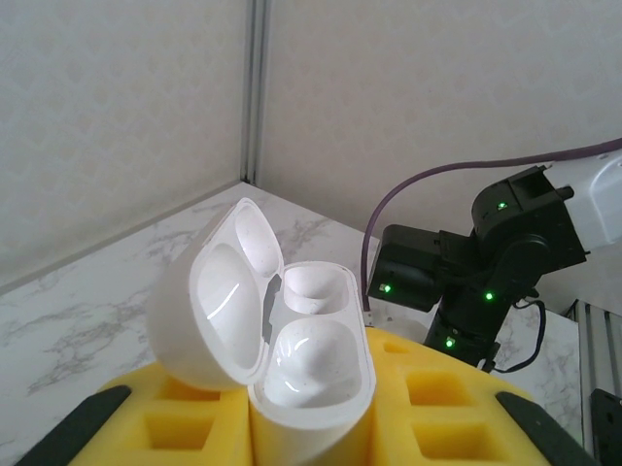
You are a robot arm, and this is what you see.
- Are the camera and the open charging case @ (x=282, y=359) separated by more than 0.16 m?
- no
- What is the distance between the camera and the spot at (x=266, y=200) in m? No need to be exact.
- 0.82 m
- Is the spot at (x=272, y=82) set back farther from the camera than the spot at (x=538, y=61)?
- yes
- In the actual world, the spot at (x=320, y=373) is how far from the spot at (x=132, y=385) in m? No need to be exact.
- 0.03 m
- Depth estimate for the spot at (x=132, y=385), please. Measure in m. No need to be exact.
- 0.06 m
- Which object has the greater depth, the spot at (x=279, y=273) or the spot at (x=302, y=143)?
- the spot at (x=302, y=143)
